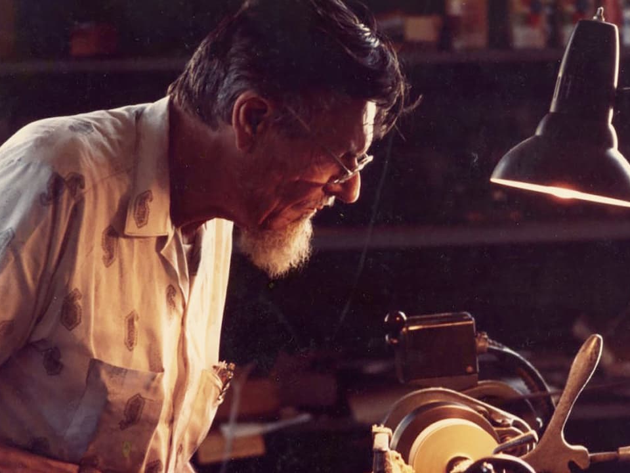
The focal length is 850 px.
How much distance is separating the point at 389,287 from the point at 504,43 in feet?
2.60

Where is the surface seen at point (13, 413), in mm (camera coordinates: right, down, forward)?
(-419, 246, 1209)

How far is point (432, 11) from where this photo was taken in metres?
2.39

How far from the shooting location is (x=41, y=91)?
2.36 m

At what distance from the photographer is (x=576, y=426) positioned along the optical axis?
242 cm

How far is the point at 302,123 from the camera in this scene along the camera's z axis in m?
1.33

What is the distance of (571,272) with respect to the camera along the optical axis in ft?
8.55

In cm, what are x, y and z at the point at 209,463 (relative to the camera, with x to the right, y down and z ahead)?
(-29, 62, 234)

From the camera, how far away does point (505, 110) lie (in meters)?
2.50

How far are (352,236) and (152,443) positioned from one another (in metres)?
1.20

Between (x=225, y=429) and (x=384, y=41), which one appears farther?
(x=225, y=429)

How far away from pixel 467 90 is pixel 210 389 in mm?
1371

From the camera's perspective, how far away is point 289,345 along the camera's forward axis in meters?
2.51

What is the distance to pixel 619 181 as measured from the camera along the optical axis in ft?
3.58

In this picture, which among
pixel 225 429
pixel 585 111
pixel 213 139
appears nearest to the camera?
pixel 585 111

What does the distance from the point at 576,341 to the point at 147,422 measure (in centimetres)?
161

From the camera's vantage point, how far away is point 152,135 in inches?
54.1

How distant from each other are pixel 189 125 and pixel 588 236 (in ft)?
4.68

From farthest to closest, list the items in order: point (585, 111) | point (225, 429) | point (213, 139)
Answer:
1. point (225, 429)
2. point (213, 139)
3. point (585, 111)

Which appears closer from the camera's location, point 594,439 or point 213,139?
point 213,139

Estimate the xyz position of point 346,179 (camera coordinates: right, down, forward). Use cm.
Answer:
(5, -9, 138)

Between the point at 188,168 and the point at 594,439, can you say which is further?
the point at 594,439

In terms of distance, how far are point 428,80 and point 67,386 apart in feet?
5.18
